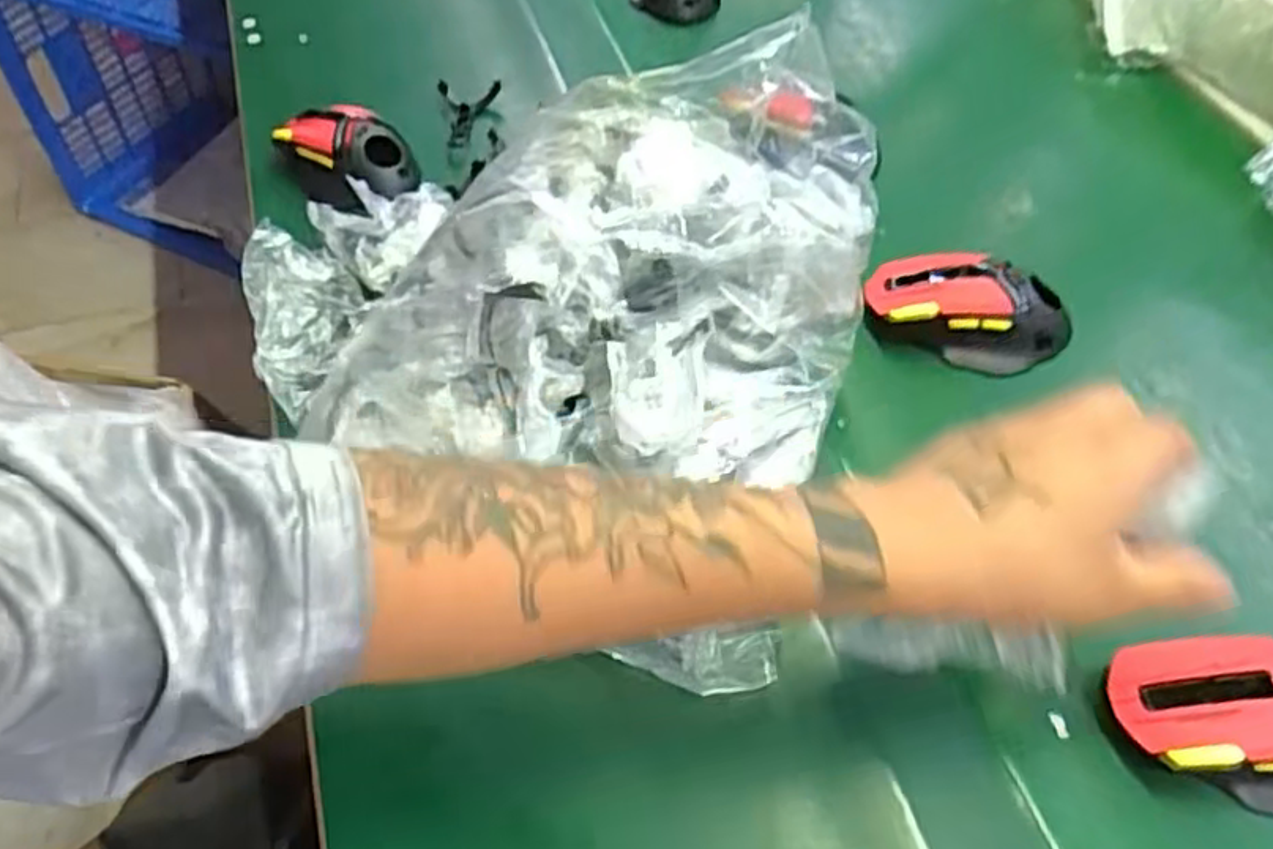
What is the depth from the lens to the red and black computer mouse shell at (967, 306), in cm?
55.7
